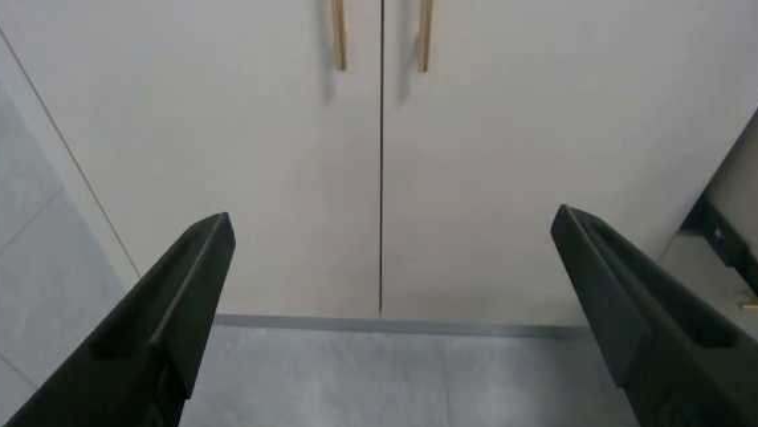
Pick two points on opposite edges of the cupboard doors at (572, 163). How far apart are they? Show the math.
Physical size ~ 41.6 cm
Opposite edges: (384, 163), (720, 163)
Apparent size = 720 - 384 = 336 px
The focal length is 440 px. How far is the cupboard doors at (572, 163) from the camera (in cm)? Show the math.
Distance = focal length * physical size / apparent size = 440 * 41.6 / 336 = 54.5 cm
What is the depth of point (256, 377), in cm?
86.8
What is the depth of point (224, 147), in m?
0.557
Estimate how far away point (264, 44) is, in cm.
46.3
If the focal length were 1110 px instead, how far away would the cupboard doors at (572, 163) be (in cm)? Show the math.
Distance = focal length * physical size / apparent size = 1110 * 41.6 / 336 = 137.4 cm
